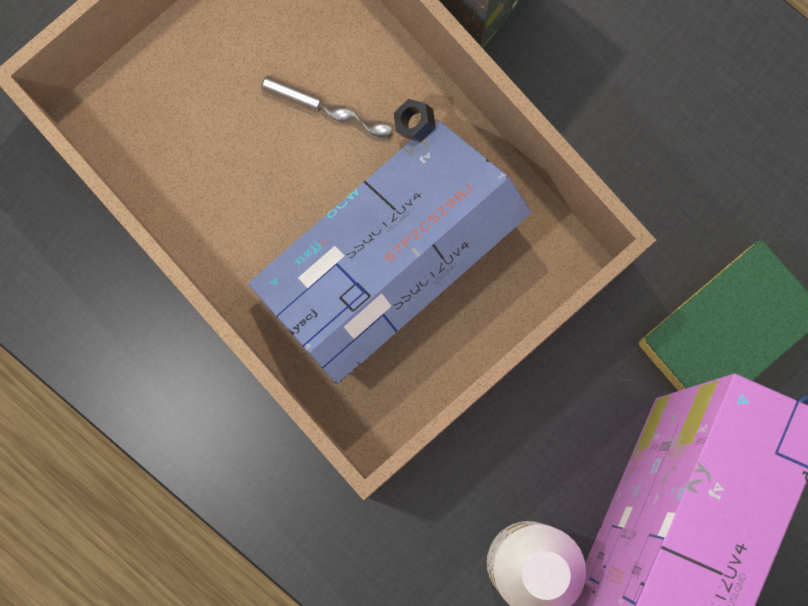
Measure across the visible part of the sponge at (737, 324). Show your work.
Actual size ≈ 11.5 cm
Edge pixels: (671, 381), (794, 277)
Apparent size = sqrt((794 - 671)^2 + (381 - 277)^2) = 161 px
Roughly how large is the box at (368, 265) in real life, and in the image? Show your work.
Actual size ≈ 18.1 cm
Edge pixels: (292, 333), (488, 160)
Apparent size = sqrt((488 - 292)^2 + (333 - 160)^2) = 261 px
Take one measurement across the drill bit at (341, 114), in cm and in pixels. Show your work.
Actual size ≈ 10.1 cm
Edge pixels: (262, 82), (389, 133)
Apparent size = sqrt((389 - 262)^2 + (133 - 82)^2) = 137 px
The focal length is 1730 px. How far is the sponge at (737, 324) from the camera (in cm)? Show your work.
Distance from the camera = focal length * actual size / apparent size = 1730 * 11.5 / 161 = 123.6 cm
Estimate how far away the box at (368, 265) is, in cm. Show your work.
Distance from the camera = focal length * actual size / apparent size = 1730 * 18.1 / 261 = 120.0 cm
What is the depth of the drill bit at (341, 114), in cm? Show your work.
Distance from the camera = focal length * actual size / apparent size = 1730 * 10.1 / 137 = 127.5 cm
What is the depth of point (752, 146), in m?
1.28
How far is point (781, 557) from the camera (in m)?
1.25
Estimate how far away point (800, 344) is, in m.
1.26
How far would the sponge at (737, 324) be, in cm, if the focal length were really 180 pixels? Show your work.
Distance from the camera = focal length * actual size / apparent size = 180 * 11.5 / 161 = 12.9 cm
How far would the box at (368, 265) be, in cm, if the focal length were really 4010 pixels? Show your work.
Distance from the camera = focal length * actual size / apparent size = 4010 * 18.1 / 261 = 278.1 cm
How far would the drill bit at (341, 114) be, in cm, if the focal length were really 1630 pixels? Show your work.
Distance from the camera = focal length * actual size / apparent size = 1630 * 10.1 / 137 = 120.2 cm
